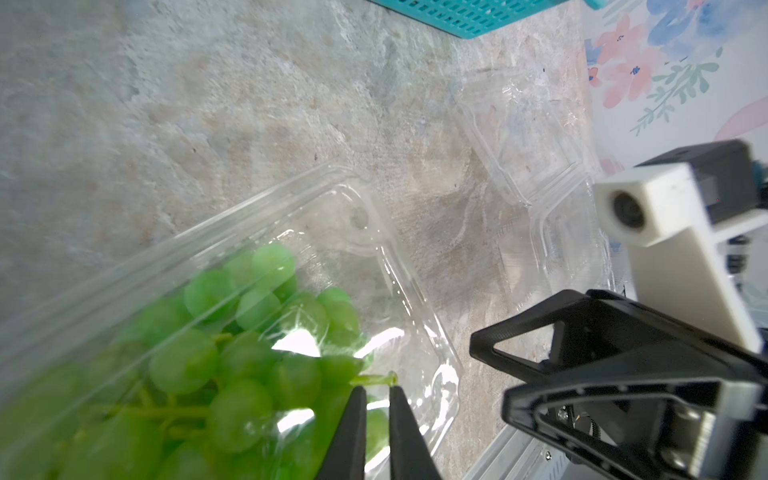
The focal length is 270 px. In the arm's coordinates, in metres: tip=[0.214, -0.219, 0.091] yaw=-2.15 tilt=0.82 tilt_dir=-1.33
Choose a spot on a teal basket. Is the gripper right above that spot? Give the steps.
Teal basket: at (468, 19)
Going straight down, the gripper lands at: (299, 346)
Error right in the picture ~ 0.127 m
Error up in the picture ~ 0.241 m
Picture right, in the arm's axes = (cos(yaw), sin(yaw)) = (cos(-2.15), sin(-2.15)) = (-0.547, -0.837)
Picture up, in the arm's axes = (-sin(yaw), cos(yaw)) = (0.837, -0.547)
Move = error right * picture right + error up * picture up = 0.127 * (-0.547, -0.837) + 0.241 * (0.837, -0.547) = (0.132, -0.238) m
Goal = tip + move = (0.214, -0.219) + (0.132, -0.238) = (0.346, -0.457) m
Length of the move = sqrt(0.132**2 + (-0.238)**2) = 0.272 m
Lined up (within 0.02 m)? 0.272 >= 0.02, so no
